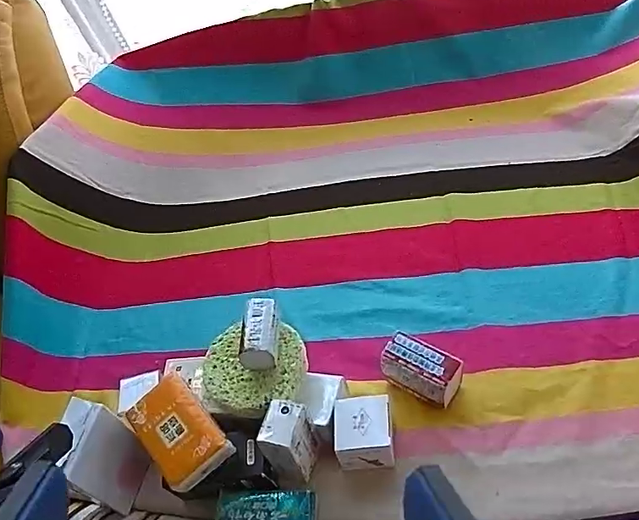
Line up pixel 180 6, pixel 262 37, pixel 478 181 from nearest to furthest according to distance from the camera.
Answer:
1. pixel 478 181
2. pixel 262 37
3. pixel 180 6

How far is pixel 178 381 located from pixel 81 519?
161 mm

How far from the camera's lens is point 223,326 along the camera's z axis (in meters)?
0.484

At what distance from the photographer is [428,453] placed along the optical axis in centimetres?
35.7

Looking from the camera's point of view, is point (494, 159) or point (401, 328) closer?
point (401, 328)

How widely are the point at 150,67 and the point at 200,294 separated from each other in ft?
1.295

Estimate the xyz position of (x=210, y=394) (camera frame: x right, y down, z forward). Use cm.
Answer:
(-7.7, 9.5, 35.7)

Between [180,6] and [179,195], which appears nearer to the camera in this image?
[179,195]

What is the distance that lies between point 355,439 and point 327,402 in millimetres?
42

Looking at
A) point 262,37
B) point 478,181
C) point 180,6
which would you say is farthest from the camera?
point 180,6

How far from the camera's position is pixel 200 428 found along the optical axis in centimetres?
33.3

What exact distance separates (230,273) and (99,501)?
265 millimetres

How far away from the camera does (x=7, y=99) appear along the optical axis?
519 millimetres

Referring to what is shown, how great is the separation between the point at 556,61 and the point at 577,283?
350mm

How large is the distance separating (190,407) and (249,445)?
5.1cm

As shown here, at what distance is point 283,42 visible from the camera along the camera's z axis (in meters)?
0.678

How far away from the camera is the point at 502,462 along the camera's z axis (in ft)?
1.110

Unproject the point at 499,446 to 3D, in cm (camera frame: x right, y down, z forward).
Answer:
(13.6, 13.1, 34.8)

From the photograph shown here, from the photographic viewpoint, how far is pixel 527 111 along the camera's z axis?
1.986ft

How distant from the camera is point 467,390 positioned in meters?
0.384

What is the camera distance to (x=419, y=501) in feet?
0.336

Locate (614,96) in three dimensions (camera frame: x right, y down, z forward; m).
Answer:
(0.360, -0.205, 0.536)

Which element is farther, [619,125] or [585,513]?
[619,125]
